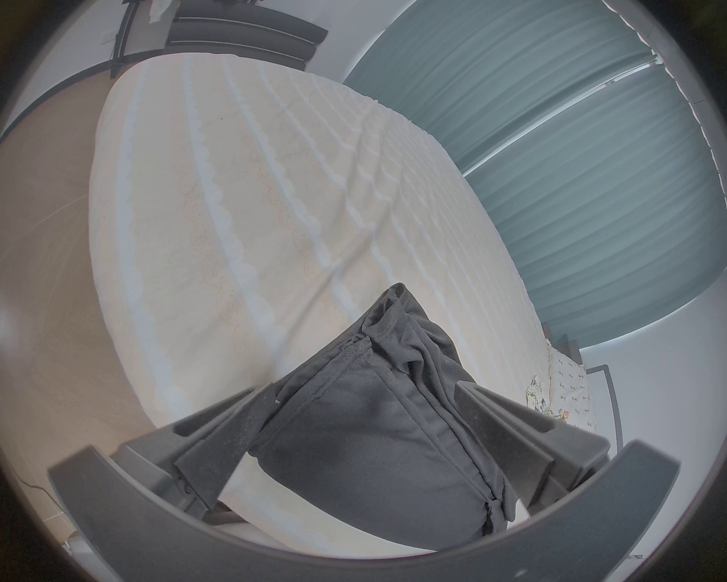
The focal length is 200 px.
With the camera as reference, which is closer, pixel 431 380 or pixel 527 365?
pixel 431 380

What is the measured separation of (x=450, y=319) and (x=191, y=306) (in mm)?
312

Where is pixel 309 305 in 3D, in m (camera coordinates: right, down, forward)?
(-0.043, 0.012, 0.157)

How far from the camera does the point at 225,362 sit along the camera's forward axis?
106 mm

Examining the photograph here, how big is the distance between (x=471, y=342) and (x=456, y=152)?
60.80 inches

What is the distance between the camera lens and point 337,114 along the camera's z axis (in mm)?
330

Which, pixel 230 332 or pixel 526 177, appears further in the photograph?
pixel 526 177

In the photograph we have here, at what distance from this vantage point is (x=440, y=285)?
0.305 meters

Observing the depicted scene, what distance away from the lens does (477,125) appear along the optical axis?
1.023 metres

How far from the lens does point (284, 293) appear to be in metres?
0.148

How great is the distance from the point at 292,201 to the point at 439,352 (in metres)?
0.222

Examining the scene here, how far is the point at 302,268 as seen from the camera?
166 millimetres

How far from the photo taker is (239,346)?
0.115 m

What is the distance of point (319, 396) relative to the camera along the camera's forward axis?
118 mm

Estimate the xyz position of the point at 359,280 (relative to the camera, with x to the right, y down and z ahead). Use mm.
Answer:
(-3, -11, 201)

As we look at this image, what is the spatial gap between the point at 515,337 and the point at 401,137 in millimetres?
745

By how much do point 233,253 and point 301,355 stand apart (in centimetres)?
9.3

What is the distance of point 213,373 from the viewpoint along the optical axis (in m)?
0.098

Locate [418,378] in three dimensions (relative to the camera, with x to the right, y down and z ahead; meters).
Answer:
(0.058, 0.088, 0.186)

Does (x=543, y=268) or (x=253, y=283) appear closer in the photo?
(x=253, y=283)

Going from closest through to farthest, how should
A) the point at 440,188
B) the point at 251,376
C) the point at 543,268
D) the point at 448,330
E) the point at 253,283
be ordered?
the point at 251,376 < the point at 253,283 < the point at 448,330 < the point at 440,188 < the point at 543,268

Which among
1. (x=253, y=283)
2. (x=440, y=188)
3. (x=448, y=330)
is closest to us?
(x=253, y=283)

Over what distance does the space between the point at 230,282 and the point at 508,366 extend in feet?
1.885
